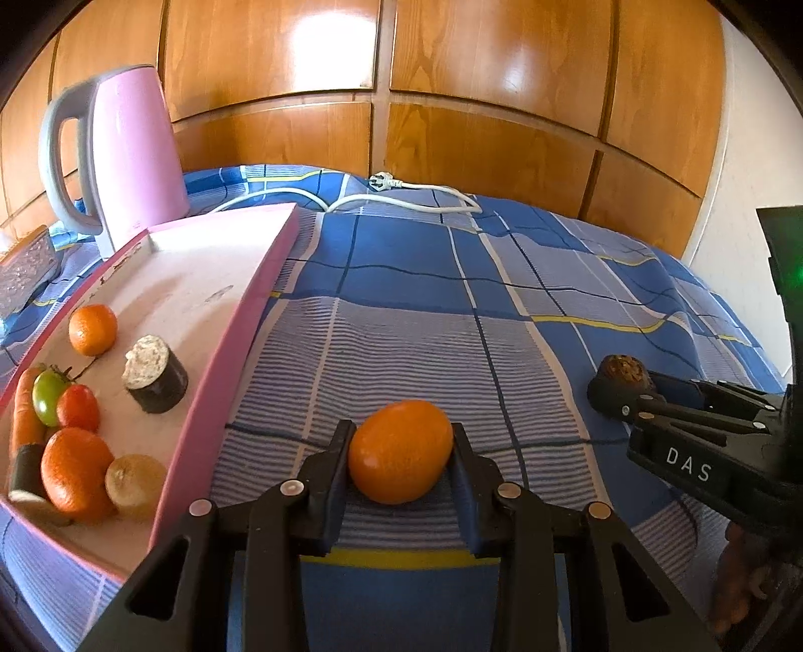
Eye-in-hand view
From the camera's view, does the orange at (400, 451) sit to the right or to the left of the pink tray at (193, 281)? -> Right.
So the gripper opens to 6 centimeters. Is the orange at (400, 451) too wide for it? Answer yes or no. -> No.
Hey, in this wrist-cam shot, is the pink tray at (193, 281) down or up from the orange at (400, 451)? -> Up.
